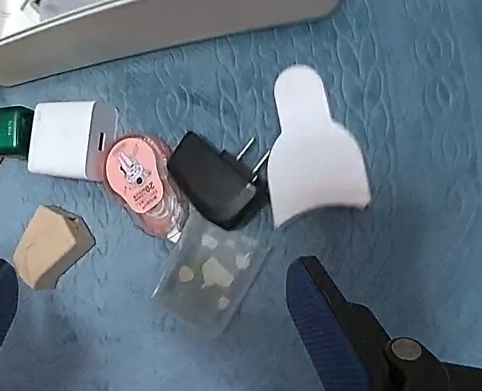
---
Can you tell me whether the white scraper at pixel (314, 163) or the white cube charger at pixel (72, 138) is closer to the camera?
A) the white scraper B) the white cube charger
A)
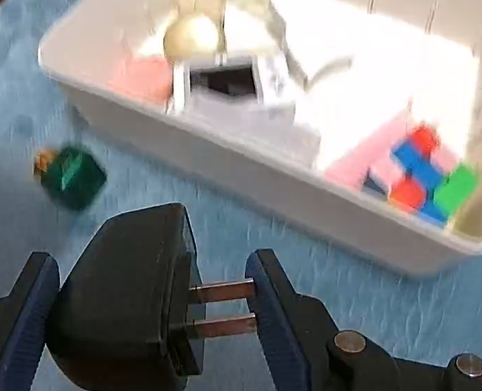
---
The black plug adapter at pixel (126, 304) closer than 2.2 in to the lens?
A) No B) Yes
A)
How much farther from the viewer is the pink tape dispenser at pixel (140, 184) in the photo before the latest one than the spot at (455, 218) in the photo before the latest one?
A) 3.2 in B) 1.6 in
B)
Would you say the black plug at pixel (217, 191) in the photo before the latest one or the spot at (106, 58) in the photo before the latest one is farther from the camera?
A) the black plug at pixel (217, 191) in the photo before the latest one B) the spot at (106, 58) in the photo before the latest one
B)
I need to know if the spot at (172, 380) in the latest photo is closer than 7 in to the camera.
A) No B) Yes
B)
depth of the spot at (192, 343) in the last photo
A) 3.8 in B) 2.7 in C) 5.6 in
A)
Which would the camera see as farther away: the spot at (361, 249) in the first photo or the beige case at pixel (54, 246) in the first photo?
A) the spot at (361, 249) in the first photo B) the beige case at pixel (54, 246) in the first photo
B)
